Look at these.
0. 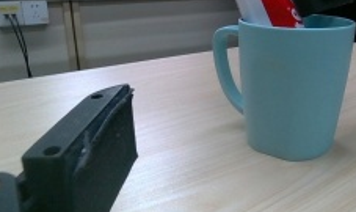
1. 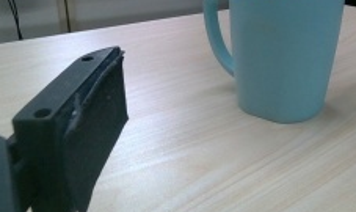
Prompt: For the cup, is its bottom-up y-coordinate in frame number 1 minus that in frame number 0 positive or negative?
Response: positive

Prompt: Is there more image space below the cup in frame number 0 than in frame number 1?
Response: no

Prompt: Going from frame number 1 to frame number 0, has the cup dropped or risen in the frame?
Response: dropped

